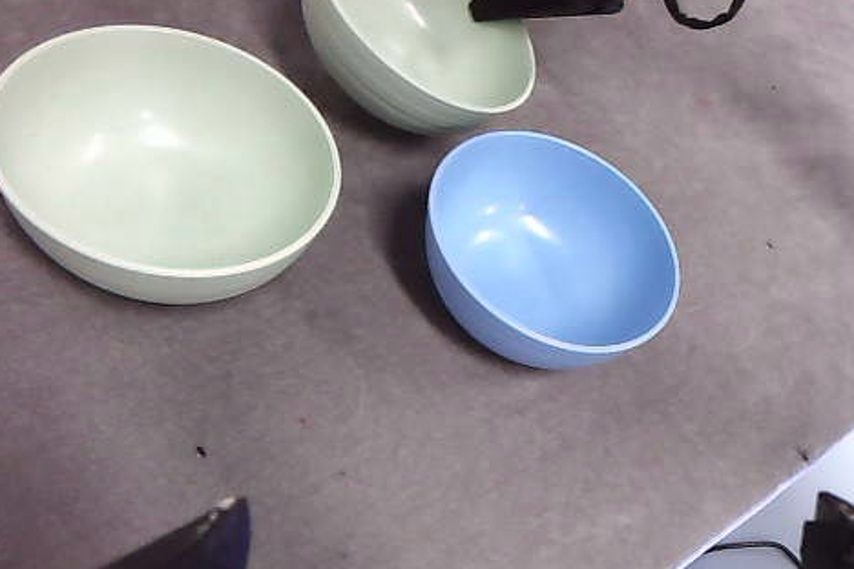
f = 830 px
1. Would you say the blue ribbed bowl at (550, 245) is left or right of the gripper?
Right.
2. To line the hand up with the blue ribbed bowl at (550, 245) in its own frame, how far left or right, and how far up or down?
1.1 cm to the right, 3.5 cm down.
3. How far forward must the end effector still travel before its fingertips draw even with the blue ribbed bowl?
35.4 cm.
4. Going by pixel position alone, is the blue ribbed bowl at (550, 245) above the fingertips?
Yes.
